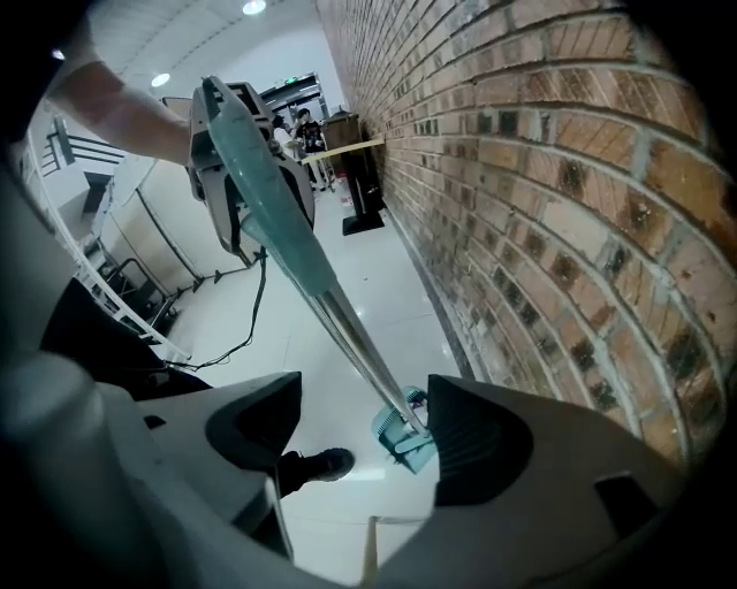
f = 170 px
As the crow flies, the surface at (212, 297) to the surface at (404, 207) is 76.0 in.
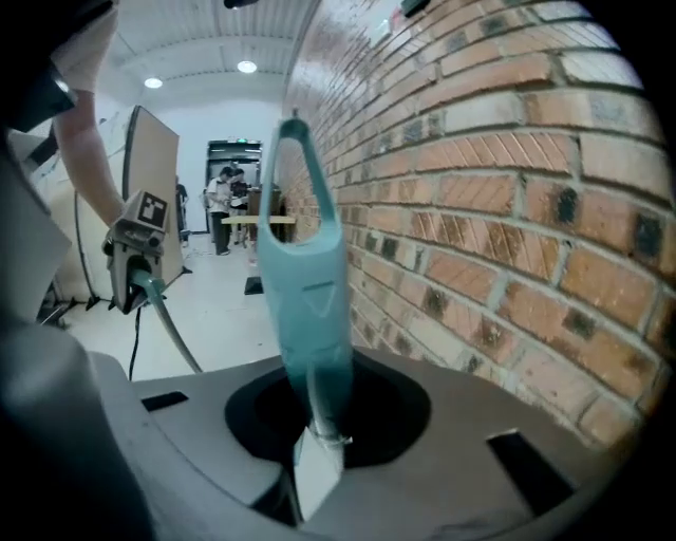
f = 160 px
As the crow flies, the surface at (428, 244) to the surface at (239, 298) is 62.5 in.
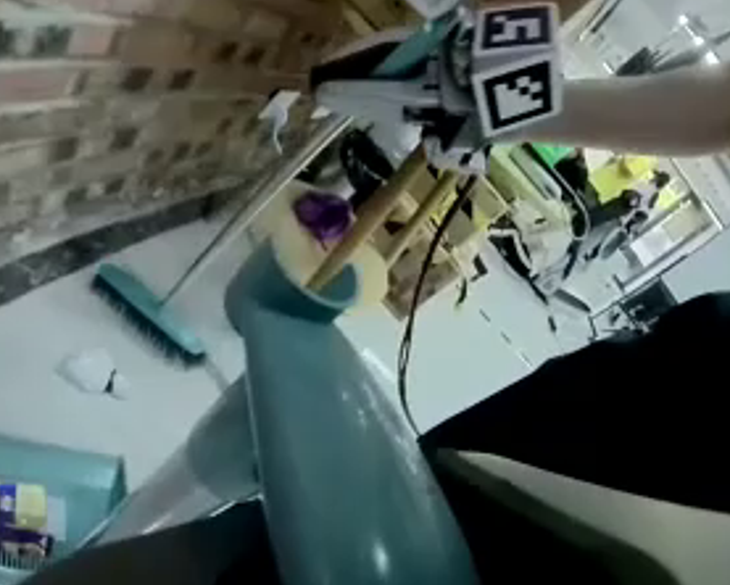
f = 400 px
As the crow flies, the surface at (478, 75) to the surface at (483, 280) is 88.7 in.
